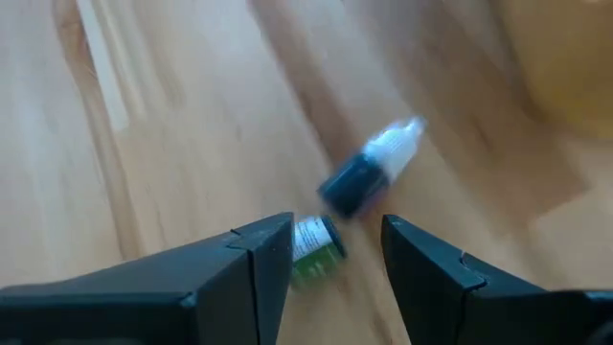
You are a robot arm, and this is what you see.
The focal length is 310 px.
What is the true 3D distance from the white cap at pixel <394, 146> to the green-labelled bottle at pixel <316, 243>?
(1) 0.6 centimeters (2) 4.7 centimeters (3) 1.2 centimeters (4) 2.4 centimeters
2
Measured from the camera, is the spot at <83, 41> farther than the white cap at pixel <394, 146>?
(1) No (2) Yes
2
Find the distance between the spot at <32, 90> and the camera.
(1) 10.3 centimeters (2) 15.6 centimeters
2
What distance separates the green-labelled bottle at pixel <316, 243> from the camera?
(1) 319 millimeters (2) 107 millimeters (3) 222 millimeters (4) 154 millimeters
2
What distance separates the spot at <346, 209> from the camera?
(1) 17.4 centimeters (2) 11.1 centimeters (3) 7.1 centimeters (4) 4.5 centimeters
2
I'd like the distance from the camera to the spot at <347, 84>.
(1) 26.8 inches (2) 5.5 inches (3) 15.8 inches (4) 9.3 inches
2
